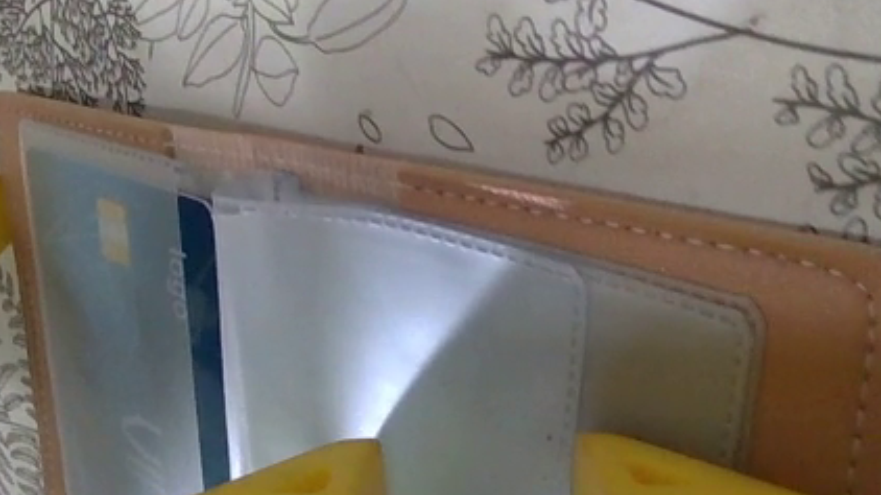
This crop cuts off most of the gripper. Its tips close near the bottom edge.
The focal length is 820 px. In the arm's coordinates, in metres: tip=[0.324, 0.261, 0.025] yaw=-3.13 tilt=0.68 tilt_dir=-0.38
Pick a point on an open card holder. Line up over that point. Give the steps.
Open card holder: pixel (802, 314)
Spot straight below the gripper: (527, 440)
Gap right in the image ≈ 0.031 m
Gap up in the image ≈ 0.024 m
Image right, in the arm's axes = (cos(yaw), sin(yaw)) = (cos(-3.13), sin(-3.13)) = (-1.000, -0.012)
Image up, in the arm's axes = (-sin(yaw), cos(yaw)) = (0.012, -1.000)
Move = gap right * image right + gap up * image up = 0.031 * (-1.000, -0.012) + 0.024 * (0.012, -1.000) = (-0.031, -0.024) m
New position = tip + move = (0.324, 0.261) + (-0.031, -0.024) = (0.293, 0.237) m
Distance to move = sqrt((-0.031)^2 + (-0.024)^2) = 0.039 m
Lined up to begin with (within 0.02 m)? 0.039 >= 0.02, so no
